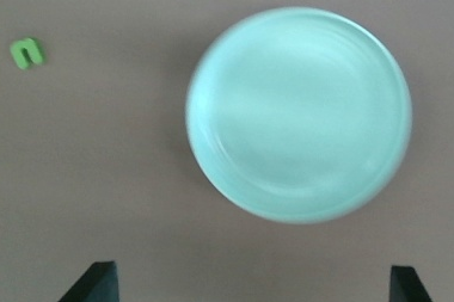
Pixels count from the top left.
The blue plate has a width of 20.3 cm.
